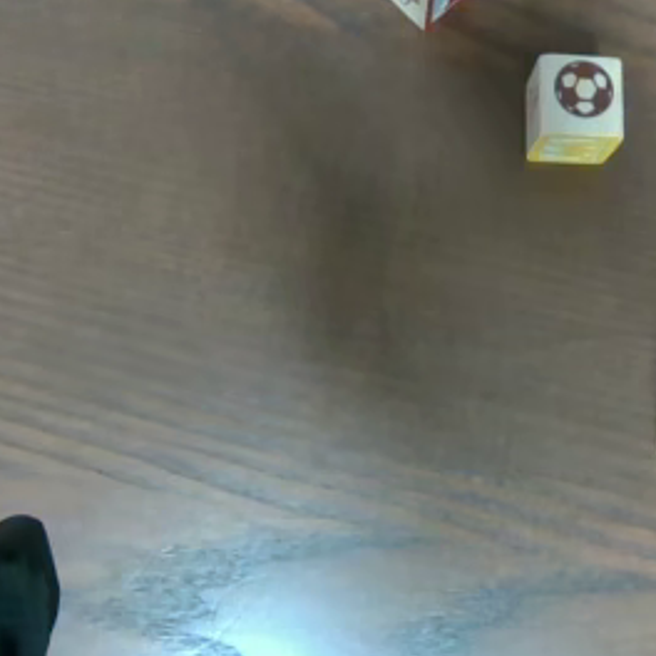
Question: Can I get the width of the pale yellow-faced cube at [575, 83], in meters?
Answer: 0.033 meters

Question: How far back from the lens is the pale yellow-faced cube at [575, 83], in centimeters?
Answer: 28.3 centimeters

